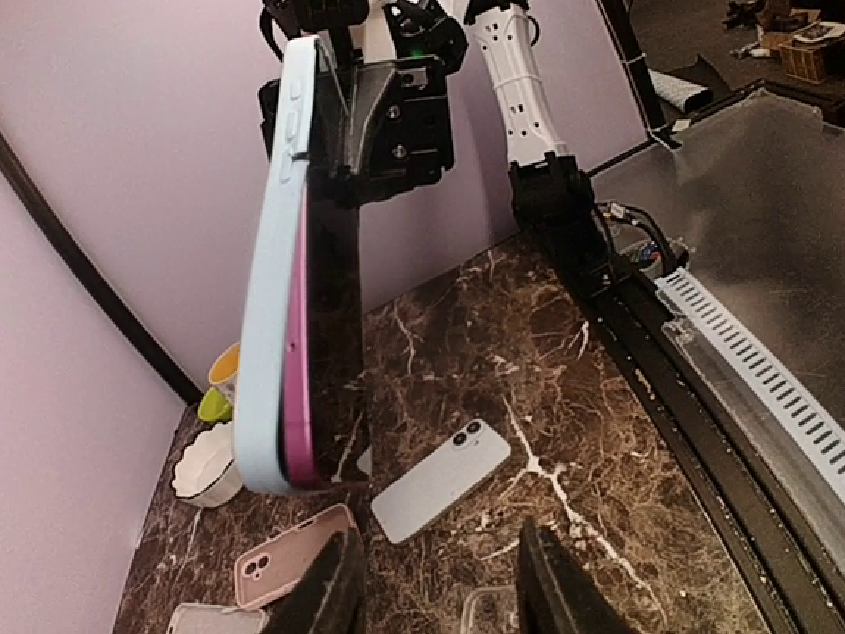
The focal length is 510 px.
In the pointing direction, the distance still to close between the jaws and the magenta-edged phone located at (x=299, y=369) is 3 cm.
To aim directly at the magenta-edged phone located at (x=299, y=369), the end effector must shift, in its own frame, up.
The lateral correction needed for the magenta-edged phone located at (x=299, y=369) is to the left.
